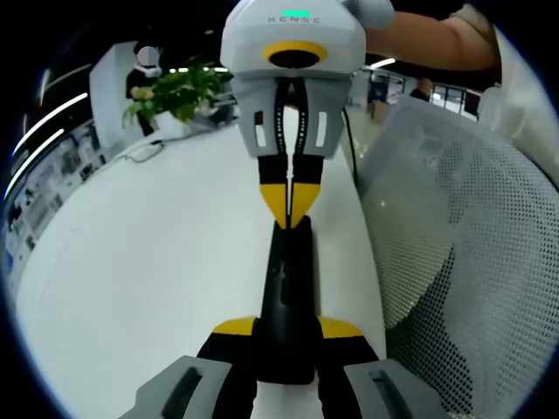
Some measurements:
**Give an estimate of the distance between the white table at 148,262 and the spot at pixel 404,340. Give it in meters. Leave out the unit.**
0.282

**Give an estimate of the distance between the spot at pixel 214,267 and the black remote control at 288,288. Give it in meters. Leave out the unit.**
0.080

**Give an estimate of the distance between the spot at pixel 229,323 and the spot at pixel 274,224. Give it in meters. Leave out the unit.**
0.114

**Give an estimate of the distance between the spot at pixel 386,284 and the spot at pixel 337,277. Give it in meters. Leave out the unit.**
0.062

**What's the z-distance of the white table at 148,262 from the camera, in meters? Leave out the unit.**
0.168

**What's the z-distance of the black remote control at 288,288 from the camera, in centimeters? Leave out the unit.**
13.6

